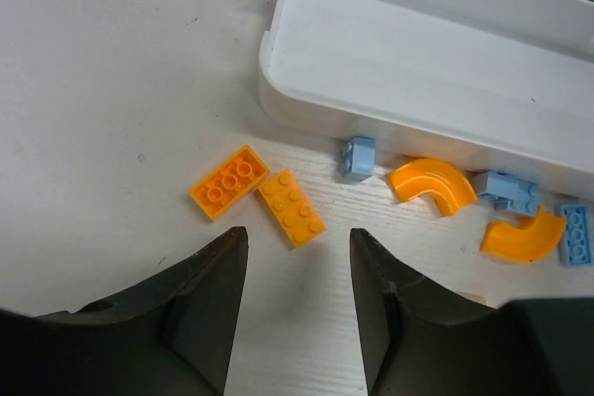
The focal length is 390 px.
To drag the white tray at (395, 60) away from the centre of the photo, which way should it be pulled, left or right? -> Right
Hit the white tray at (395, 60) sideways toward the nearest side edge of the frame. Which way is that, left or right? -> Right
